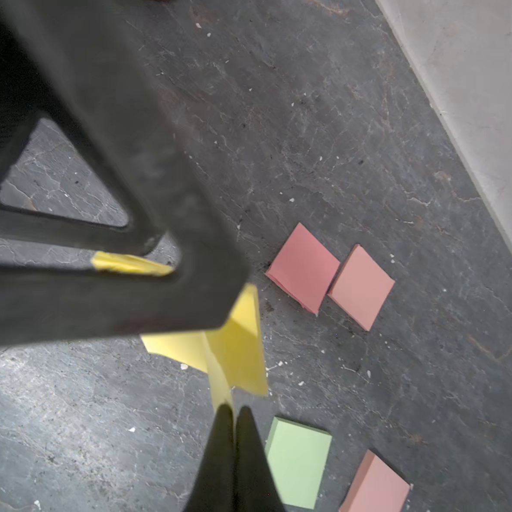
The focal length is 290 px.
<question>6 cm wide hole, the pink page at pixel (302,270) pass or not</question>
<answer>nope</answer>
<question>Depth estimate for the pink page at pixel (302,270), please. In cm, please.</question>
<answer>35.4 cm</answer>
